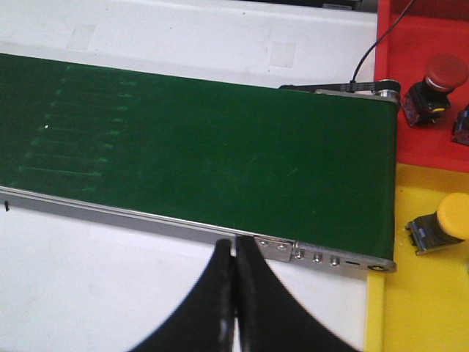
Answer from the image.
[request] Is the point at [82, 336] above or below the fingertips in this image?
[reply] below
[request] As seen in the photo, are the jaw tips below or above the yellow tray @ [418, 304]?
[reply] above
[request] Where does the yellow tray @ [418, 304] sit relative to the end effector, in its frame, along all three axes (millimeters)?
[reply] 164 millimeters to the right; 161 millimeters down; 168 millimeters forward
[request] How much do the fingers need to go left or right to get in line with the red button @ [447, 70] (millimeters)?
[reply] 198 millimeters to the right
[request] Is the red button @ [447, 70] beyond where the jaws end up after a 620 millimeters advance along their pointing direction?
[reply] no
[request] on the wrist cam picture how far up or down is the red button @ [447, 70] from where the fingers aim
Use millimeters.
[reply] 37 millimeters up
